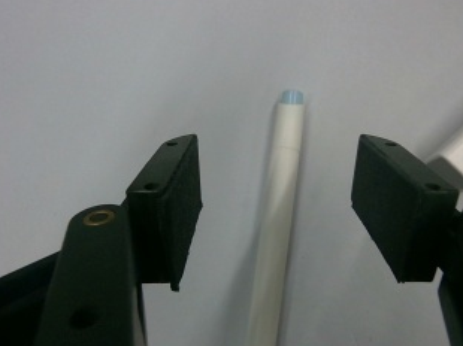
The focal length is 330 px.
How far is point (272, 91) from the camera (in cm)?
16.3
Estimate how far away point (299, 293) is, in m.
0.14
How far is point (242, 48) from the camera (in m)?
0.17
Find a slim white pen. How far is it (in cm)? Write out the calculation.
Position in the image: (278, 219)
Endpoints: (259, 220), (291, 224)
Span in the image = √((291 − 259)² + (224 − 220)²) = 32 px
Real span ≈ 1.5 cm
Distance = focal length × real span ÷ span in the image = 330 × 1.5 ÷ 32 = 15.5 cm
